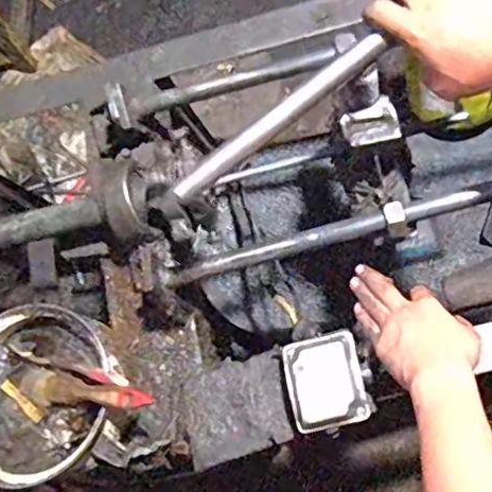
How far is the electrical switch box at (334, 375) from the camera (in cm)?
59.8
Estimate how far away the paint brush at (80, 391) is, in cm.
59.6
